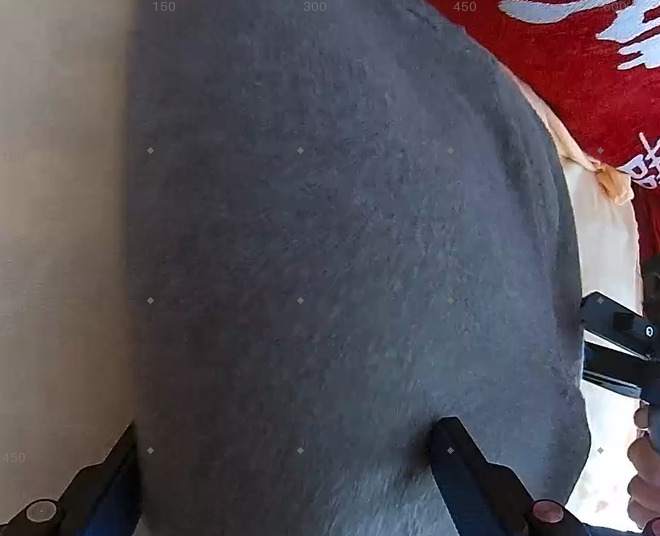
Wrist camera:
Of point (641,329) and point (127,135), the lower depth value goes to point (127,135).
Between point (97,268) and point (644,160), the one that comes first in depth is point (97,268).
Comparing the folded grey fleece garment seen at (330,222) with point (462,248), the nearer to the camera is the folded grey fleece garment seen at (330,222).
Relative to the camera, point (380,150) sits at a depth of 4.8 inches.
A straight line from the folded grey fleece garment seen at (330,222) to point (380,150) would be 1.1 inches long.
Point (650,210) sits 21.8 inches from the camera.
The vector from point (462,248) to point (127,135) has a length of 4.1 inches.
